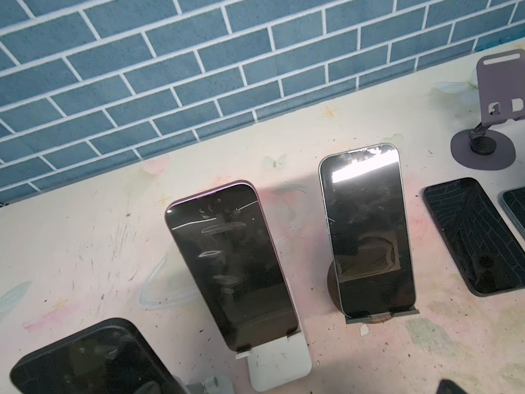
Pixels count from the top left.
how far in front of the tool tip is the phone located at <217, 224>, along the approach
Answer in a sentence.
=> That'd be 128 millimetres.
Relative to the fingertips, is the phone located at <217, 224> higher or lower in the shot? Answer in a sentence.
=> The phone located at <217, 224> is higher in the shot.
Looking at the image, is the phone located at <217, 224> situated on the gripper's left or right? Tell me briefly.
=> Left for the phone located at <217, 224>.
